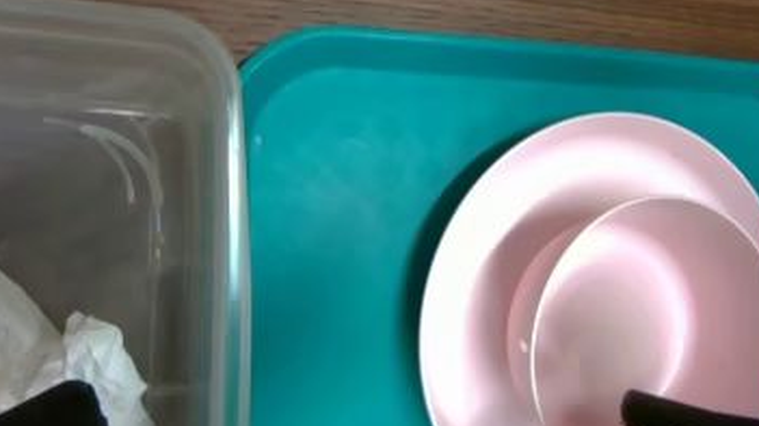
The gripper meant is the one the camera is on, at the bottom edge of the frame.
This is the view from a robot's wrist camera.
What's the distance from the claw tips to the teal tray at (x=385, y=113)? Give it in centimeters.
20.9 centimeters away.
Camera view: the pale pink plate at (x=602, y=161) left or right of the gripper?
Going by the photo, right.
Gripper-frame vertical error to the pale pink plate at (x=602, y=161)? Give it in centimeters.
You'd move 6.4 centimeters down.
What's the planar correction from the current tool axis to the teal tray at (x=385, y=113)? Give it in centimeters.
You'd move 2.3 centimeters left and 3.5 centimeters down.
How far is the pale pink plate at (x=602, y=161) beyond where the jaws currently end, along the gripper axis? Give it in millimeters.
219 millimeters from the fingertips.
